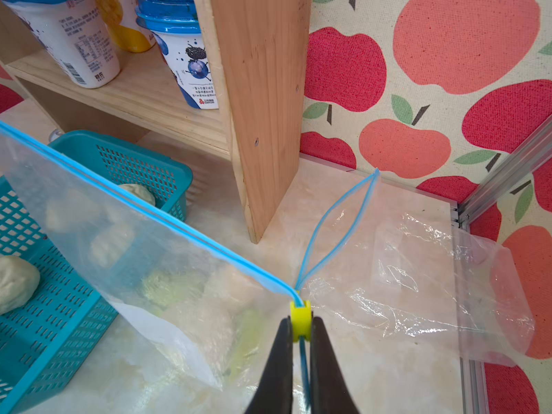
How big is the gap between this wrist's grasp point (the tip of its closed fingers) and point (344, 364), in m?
0.314

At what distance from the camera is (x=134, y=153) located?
428 millimetres

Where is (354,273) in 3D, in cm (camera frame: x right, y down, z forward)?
(14.7, 11.2, 41.4)

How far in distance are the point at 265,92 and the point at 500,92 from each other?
38.9 centimetres

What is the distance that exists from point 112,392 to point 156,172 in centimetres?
30.3

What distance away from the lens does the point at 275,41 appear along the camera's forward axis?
0.239 metres

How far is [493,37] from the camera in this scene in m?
0.297

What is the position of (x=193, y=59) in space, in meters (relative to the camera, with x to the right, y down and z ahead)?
(-0.087, -0.148, 0.255)

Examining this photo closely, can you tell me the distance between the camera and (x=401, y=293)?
393mm

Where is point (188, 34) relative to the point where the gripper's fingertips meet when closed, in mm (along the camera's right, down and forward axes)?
(-94, -205, 135)

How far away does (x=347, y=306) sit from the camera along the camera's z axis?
384 mm

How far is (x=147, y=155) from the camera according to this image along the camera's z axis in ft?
1.373

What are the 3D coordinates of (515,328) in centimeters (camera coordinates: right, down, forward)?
(38.7, 18.4, 34.0)

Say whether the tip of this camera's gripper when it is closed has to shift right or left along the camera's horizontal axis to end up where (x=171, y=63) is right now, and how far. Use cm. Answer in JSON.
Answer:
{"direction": "left", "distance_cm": 12.3}

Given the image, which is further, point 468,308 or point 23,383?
point 468,308

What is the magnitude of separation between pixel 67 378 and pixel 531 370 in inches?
25.13

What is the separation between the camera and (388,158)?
510 mm

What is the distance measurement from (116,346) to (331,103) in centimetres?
53.8

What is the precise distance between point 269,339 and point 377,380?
0.170m

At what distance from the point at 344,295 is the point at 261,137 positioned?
0.281m

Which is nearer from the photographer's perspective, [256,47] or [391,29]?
[256,47]

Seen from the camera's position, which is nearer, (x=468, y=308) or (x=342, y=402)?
(x=342, y=402)

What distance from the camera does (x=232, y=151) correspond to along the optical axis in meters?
0.257

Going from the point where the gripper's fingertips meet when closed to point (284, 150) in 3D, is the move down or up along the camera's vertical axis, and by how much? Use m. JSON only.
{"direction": "up", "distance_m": 0.140}

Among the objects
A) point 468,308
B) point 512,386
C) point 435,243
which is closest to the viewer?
point 512,386

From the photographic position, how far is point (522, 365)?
316 millimetres

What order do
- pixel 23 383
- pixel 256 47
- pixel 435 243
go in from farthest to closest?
pixel 435 243 > pixel 23 383 > pixel 256 47
